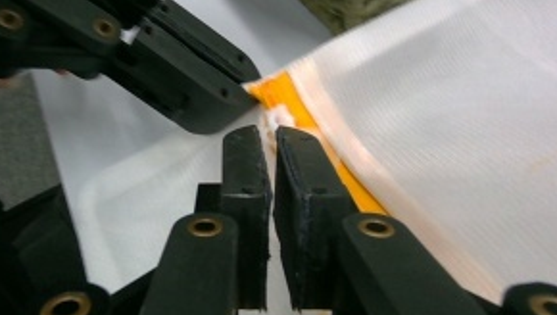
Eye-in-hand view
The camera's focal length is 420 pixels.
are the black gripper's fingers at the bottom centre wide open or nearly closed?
They're nearly closed, with just a narrow gap between the tips.
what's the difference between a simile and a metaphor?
A simile compares things using words like "like" or "as", while a metaphor says one thing is another.
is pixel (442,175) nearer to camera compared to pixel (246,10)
Yes
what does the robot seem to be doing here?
handling a white mesh fabric item with two grippers
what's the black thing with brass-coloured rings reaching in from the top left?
another robot gripper
